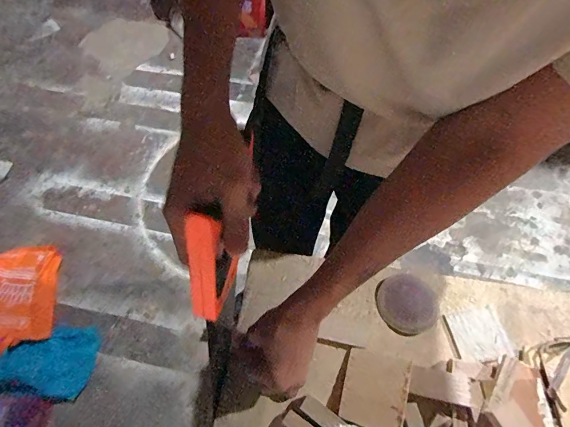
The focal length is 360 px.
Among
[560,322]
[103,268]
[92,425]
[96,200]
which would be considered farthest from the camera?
[96,200]

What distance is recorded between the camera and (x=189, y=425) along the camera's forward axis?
1098 millimetres

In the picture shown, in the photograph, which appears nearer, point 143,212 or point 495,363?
point 495,363

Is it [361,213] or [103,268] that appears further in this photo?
[103,268]

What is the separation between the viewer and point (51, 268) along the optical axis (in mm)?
1292

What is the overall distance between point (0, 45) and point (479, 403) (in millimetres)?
2372

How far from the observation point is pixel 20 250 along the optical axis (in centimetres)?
130.5

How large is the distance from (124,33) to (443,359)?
2.041 metres

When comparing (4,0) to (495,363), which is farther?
(4,0)

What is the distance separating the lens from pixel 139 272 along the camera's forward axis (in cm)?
131.8

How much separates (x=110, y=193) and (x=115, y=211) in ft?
0.303

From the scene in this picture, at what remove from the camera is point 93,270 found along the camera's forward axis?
4.292 feet

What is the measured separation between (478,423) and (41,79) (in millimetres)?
2135

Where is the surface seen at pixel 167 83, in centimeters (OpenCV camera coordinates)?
(-58.3, -64.4, 175.0)

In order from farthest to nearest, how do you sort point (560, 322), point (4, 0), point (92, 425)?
point (4, 0), point (92, 425), point (560, 322)

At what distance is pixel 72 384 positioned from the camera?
1108 mm

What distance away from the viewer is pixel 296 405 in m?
0.460

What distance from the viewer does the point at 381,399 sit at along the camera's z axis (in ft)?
1.461

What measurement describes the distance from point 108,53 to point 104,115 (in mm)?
396

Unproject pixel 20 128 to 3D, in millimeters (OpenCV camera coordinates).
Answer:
(-1174, -377, 1550)

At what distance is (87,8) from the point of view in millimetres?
1979

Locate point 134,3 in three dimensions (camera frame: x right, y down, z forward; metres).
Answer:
(-0.845, -1.178, 1.984)

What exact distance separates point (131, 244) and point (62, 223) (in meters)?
0.307
